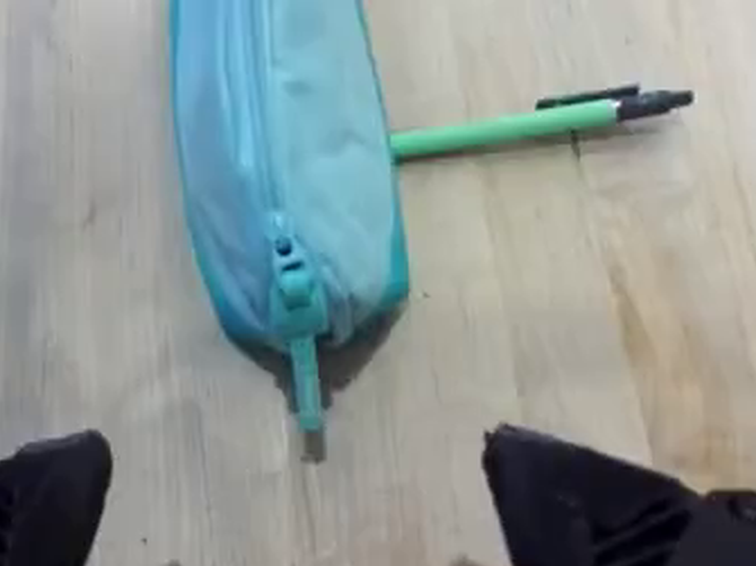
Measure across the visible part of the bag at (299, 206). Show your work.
Real size ≈ 7.6 cm
Endpoints: (187, 224), (395, 192)
Size in pixels = √((395 − 187)² + (224 − 192)²) = 210 px
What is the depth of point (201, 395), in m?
0.323
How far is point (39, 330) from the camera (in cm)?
33.4
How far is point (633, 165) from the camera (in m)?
0.354
